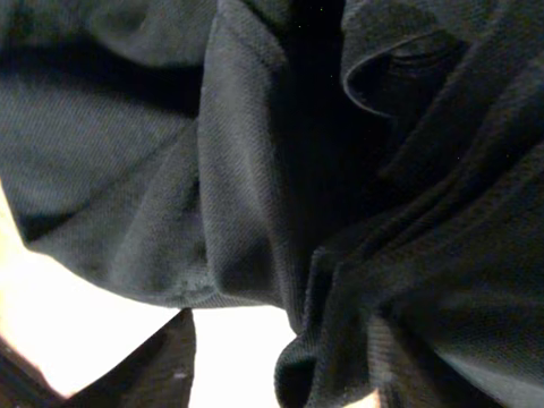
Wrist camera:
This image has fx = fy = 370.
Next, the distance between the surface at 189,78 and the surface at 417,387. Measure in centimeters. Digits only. 9.8
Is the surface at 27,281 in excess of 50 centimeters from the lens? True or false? false
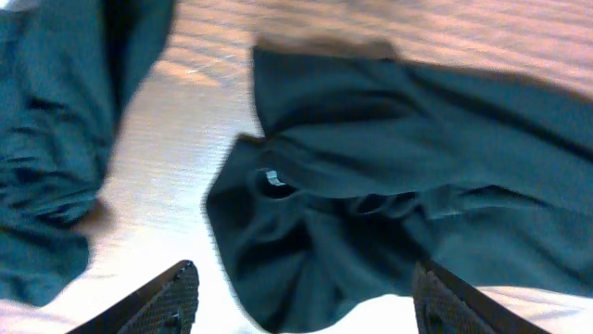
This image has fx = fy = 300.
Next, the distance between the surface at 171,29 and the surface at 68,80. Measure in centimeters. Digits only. 8.1
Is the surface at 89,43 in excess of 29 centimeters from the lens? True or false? false
